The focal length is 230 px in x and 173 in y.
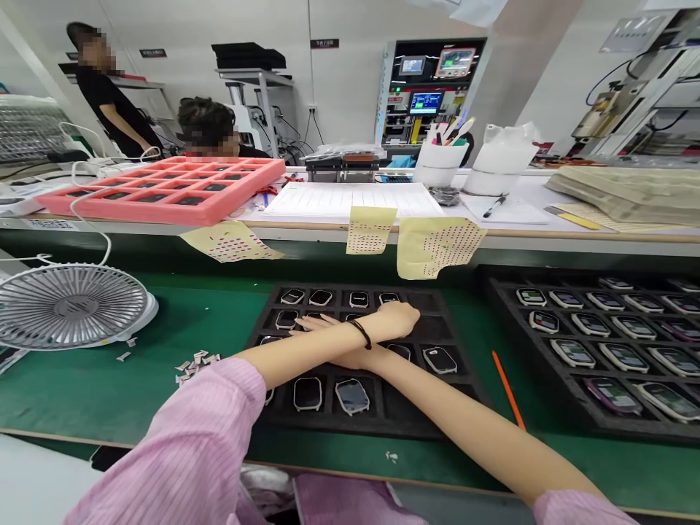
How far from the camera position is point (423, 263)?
17.00 inches

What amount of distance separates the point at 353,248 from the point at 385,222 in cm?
8.5

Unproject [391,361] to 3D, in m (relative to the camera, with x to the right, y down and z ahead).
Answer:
(0.057, 0.181, 0.328)

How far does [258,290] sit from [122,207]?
1.005 ft

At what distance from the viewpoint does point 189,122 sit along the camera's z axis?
0.798 meters

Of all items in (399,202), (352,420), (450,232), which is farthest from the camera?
(399,202)

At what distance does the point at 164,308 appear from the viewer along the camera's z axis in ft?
1.506

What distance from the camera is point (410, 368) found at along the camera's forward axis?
32.4cm

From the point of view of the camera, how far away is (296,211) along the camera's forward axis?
1.286ft

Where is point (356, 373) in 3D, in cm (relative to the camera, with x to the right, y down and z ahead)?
(0.9, 21.7, 34.5)

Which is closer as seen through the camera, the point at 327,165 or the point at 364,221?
the point at 364,221

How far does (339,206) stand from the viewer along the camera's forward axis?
414 millimetres

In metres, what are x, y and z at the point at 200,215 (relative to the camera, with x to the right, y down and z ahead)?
(-0.217, -0.092, 0.321)

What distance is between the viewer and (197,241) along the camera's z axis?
0.407m

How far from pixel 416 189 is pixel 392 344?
398 mm

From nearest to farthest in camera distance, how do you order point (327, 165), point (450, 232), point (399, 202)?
point (450, 232) < point (399, 202) < point (327, 165)

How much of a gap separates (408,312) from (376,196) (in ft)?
0.931

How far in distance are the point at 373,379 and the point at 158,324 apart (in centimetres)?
42.5

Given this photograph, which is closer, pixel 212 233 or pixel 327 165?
pixel 212 233

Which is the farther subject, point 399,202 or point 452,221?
point 399,202

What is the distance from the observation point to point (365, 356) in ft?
1.086

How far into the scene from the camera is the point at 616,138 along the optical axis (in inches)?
42.22

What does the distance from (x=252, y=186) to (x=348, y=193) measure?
188mm
